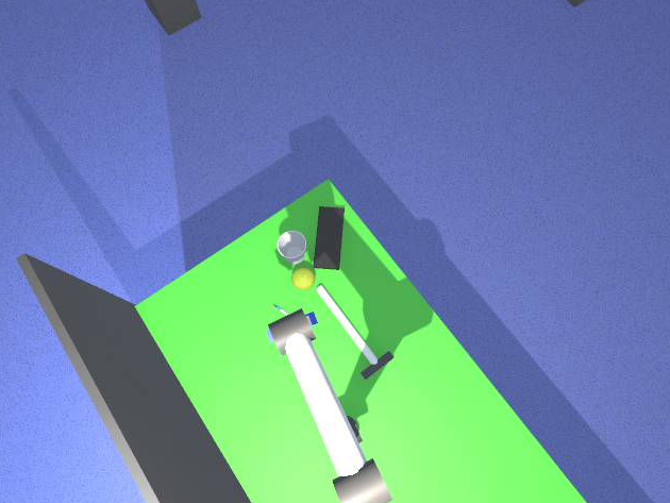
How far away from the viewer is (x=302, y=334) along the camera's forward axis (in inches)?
33.57

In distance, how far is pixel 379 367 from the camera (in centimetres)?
140.5

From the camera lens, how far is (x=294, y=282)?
145.7 cm

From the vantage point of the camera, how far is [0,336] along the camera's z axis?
216.1 cm

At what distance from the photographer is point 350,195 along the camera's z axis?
2360 mm

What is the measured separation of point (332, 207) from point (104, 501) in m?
1.576

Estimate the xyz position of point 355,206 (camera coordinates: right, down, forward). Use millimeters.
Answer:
(104, -225, 2340)

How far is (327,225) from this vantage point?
1.548 m

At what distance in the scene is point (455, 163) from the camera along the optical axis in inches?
94.84

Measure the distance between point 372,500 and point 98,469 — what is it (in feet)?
5.839

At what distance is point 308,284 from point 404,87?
156.1 cm

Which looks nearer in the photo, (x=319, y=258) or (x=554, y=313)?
(x=319, y=258)

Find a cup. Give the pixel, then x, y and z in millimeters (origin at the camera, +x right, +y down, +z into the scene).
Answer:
[292,246], at (-140, -18, 1543)

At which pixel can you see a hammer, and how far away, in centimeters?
(355, 337), 143.1 centimeters

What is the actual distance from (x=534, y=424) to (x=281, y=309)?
130.0 centimetres

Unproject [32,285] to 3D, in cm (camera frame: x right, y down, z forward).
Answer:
(-62.8, 7.1, 96.2)

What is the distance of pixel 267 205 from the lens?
234.8 centimetres

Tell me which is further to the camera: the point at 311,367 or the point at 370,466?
the point at 311,367

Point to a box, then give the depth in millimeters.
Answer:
(329, 238), 1535 millimeters
